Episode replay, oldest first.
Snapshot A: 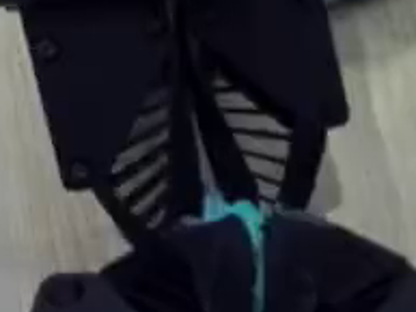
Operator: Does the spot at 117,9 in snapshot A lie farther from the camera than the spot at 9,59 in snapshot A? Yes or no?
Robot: no
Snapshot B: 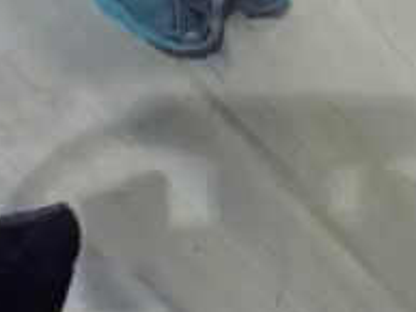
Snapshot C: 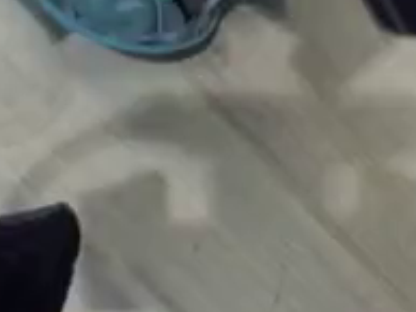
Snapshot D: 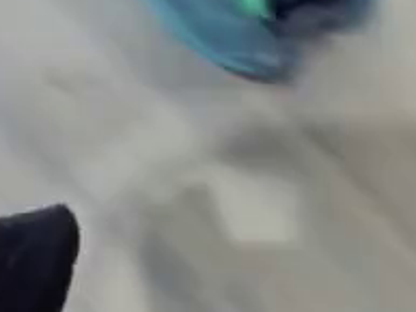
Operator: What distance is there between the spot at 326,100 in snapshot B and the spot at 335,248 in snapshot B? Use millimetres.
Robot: 79 mm
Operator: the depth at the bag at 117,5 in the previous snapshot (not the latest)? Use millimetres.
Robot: 332 mm
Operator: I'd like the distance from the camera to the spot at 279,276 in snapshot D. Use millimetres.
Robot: 413 mm
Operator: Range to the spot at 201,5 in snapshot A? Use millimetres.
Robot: 225 mm
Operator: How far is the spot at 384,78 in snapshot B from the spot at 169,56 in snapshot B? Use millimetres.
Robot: 113 mm
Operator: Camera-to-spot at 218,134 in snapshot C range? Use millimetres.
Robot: 407 mm
